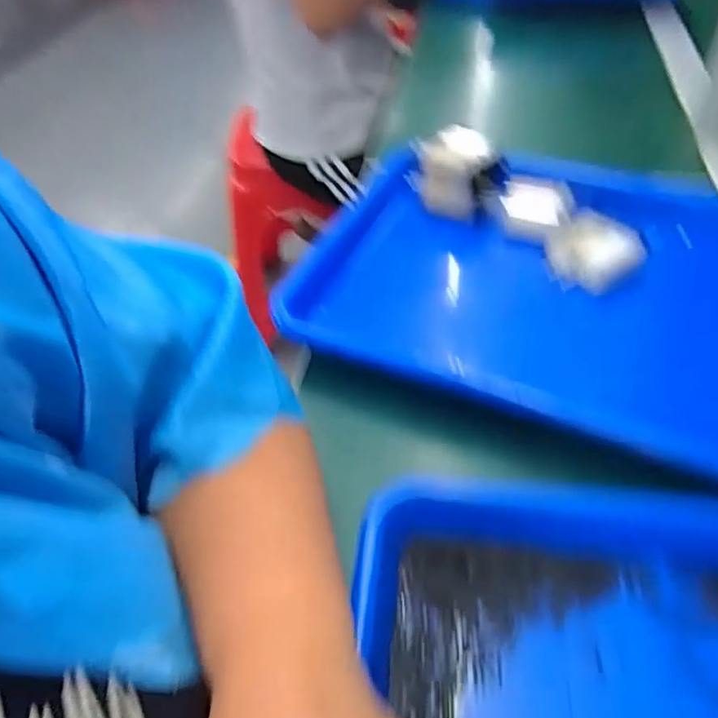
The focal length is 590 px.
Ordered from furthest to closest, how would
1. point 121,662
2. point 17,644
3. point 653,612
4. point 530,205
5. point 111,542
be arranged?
point 530,205
point 653,612
point 111,542
point 121,662
point 17,644

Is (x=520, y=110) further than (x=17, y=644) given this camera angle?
Yes

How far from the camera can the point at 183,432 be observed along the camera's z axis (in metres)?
0.247

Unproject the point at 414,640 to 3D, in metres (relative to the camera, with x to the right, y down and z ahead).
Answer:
(0.025, 0.127, 0.261)

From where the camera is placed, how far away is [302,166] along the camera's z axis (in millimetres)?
1027

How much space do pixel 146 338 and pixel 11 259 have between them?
5.8cm

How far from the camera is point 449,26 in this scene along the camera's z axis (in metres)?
0.906

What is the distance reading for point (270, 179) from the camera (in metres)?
1.108

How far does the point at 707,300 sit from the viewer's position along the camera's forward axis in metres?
0.454

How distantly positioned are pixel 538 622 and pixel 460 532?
0.169 ft

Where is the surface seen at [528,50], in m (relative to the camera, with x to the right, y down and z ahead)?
(0.254, -0.464, 0.902)

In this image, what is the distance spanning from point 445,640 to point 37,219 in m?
0.236

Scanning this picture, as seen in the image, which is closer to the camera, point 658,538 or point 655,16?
point 658,538

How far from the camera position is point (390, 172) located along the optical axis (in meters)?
0.500

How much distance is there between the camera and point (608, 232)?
0.406 metres

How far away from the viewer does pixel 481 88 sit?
0.983 m

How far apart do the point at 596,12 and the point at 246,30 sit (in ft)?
1.741

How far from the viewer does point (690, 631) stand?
25.7cm

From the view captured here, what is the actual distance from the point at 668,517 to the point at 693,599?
3.6 centimetres

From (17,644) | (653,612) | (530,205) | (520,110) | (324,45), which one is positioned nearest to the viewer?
(17,644)

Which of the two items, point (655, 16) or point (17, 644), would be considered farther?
point (655, 16)

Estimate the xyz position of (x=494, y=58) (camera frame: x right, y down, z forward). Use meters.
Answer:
(0.211, -0.467, 0.930)

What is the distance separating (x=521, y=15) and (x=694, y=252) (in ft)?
1.902
